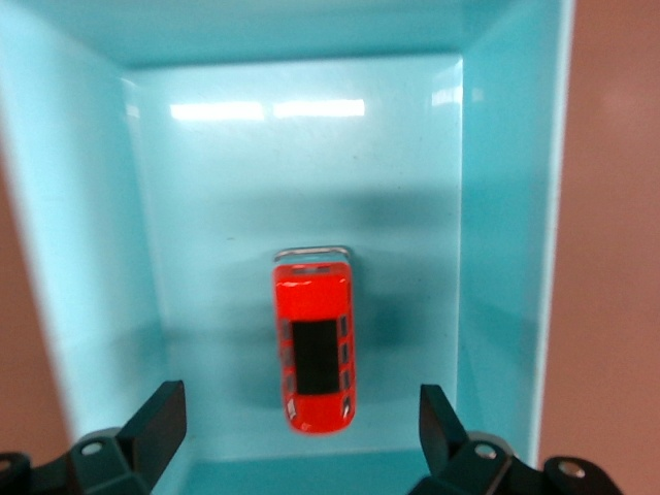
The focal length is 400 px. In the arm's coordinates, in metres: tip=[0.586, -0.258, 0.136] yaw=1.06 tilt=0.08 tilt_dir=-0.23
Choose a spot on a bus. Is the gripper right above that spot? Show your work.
Bus: pixel (315, 345)
Where the gripper would land: (310, 326)
Error right in the picture: about 0.002 m
Error up in the picture: about -0.012 m
Picture right, in the arm's axes = (cos(yaw), sin(yaw)) = (cos(1.06), sin(1.06)) = (0.489, 0.872)
Picture up, in the arm's axes = (-sin(yaw), cos(yaw)) = (-0.872, 0.489)
Move = error right * picture right + error up * picture up = 0.002 * (0.489, 0.872) + (-0.012) * (-0.872, 0.489) = (0.011, -0.004) m
Target = tip + move = (0.586, -0.258) + (0.011, -0.004) = (0.597, -0.262) m
Distance to move = sqrt(0.011^2 + (-0.004)^2) = 0.012 m
Lined up (within 0.02 m)? 0.012 < 0.02, so yes
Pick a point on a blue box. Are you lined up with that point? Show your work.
Blue box: pixel (500, 259)
Where the gripper would land: (310, 326)
Error right in the picture: about 0.112 m
Error up in the picture: about 0.038 m
Picture right, in the arm's axes = (cos(yaw), sin(yaw)) = (cos(1.06), sin(1.06)) = (0.489, 0.872)
Picture up, in the arm's axes = (-sin(yaw), cos(yaw)) = (-0.872, 0.489)
Move = error right * picture right + error up * picture up = 0.112 * (0.489, 0.872) + 0.038 * (-0.872, 0.489) = (0.022, 0.116) m
Target = tip + move = (0.586, -0.258) + (0.022, 0.116) = (0.608, -0.142) m
Distance to move = sqrt(0.022^2 + 0.116^2) = 0.118 m
Lined up (within 0.02 m)? 0.118 >= 0.02, so no
